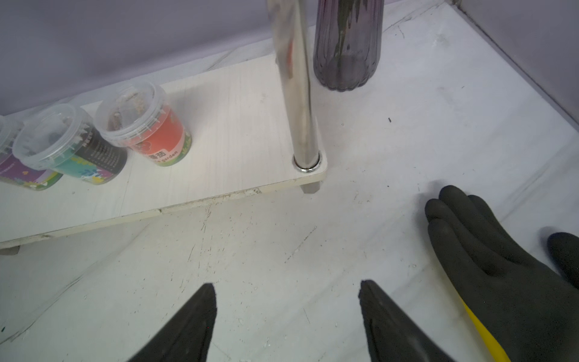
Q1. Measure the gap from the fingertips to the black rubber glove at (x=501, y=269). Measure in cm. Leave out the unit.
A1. 20.2

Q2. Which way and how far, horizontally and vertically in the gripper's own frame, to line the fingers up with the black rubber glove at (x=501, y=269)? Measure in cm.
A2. right 18.4, down 5.7

